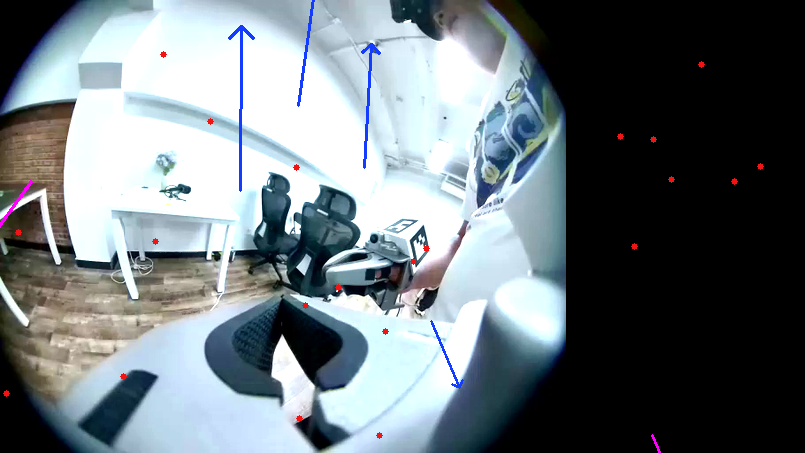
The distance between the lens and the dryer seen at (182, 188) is 1.00 m.
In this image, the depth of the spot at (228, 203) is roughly 1.44 m.
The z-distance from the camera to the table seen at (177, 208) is 0.69 m.
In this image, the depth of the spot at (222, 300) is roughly 1.08 m.
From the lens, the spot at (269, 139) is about 1.33 m away.
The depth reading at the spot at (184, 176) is 1.05 m.
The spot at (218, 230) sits 1.49 m from the camera.
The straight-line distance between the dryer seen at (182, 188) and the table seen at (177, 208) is 0.45 m.
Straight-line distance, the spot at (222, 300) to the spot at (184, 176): 1.21 m.
